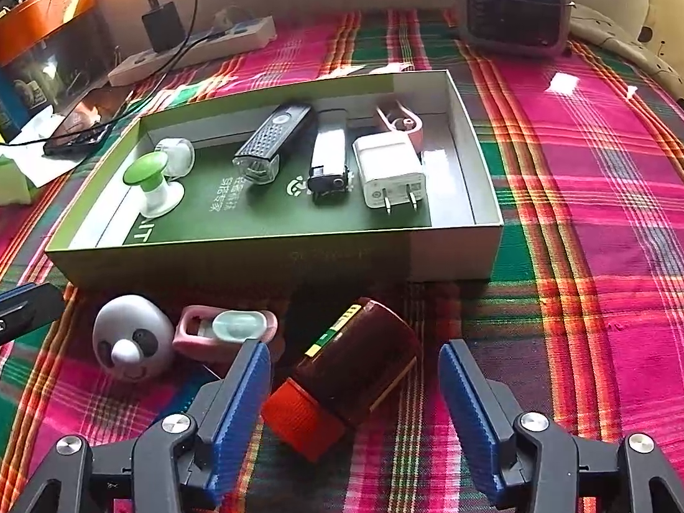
Does the white charger fit in 20mm of space side to side? (yes/no)
no
Range to the white charger in mm?
190
Which is at a greater distance from the camera, the green box at (254, 242) or the red cap?
green box
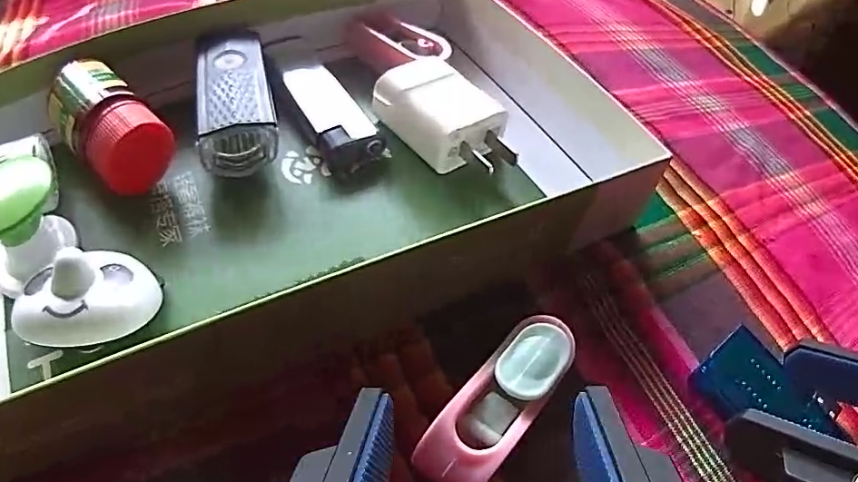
Range to the green box in mm?
162
Which is at a greater distance from the camera, the pink holder at (458, 467) or the white charger?
white charger
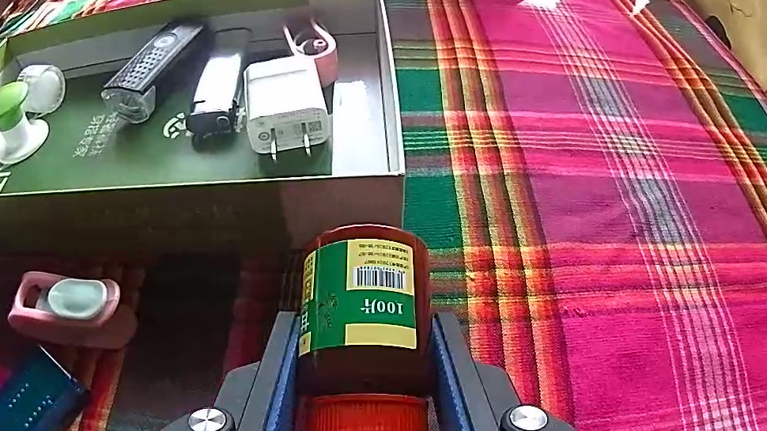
Range to the white charger in mm?
189
